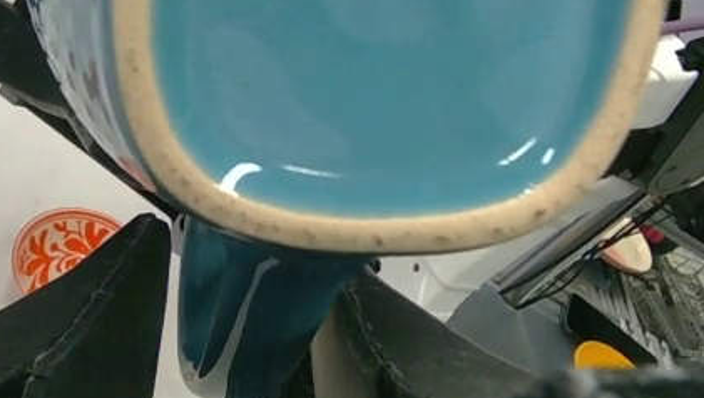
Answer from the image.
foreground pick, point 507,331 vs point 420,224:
Point 420,224.
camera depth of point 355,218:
6.4 cm.
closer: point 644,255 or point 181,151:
Point 181,151.
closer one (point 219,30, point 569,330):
Point 219,30.
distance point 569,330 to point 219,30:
99.8 cm.
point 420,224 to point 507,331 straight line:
88.1 cm.
